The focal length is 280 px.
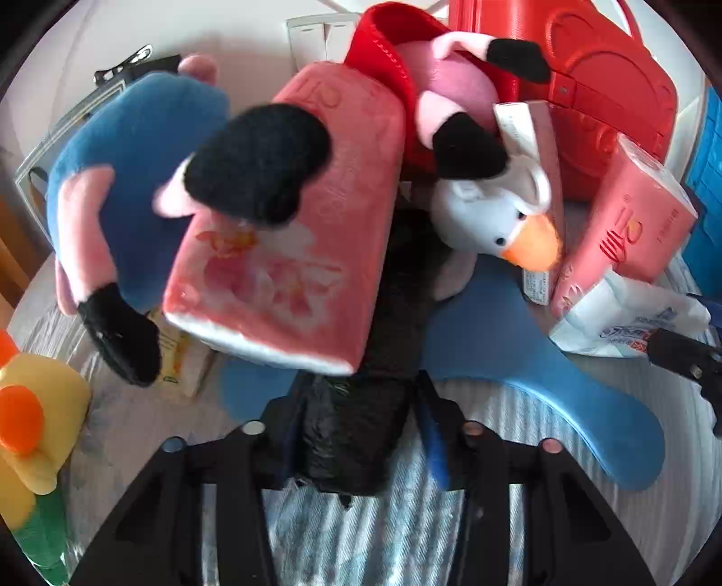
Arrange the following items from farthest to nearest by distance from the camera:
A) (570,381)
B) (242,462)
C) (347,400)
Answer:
(570,381), (347,400), (242,462)

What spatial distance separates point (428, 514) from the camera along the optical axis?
8.9 cm

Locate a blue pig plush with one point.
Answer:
(131,180)

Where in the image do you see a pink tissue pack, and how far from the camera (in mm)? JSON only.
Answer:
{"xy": [293, 234], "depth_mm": 58}

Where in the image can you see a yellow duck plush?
(32, 419)

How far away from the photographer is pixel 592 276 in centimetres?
10.7

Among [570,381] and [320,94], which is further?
[570,381]

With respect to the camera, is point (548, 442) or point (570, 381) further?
point (570, 381)

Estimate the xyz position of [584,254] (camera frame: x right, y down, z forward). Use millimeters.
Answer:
(118, -26, 108)

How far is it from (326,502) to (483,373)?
9.4cm

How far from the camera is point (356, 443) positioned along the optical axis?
0.082 m

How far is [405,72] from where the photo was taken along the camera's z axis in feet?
0.277

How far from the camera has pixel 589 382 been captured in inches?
4.30

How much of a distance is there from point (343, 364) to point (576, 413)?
0.129 metres

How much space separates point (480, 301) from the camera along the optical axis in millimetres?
144

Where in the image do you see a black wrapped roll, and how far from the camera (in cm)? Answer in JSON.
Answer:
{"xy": [361, 432], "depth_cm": 8.4}

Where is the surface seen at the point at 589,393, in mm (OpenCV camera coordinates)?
(125, 48, 106)

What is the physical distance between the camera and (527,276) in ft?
0.459

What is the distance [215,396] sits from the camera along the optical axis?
12.3 centimetres

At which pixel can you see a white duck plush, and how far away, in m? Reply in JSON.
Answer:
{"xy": [501, 216], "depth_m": 0.085}

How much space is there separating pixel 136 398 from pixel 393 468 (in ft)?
0.493

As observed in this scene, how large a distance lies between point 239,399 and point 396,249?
10.1 cm
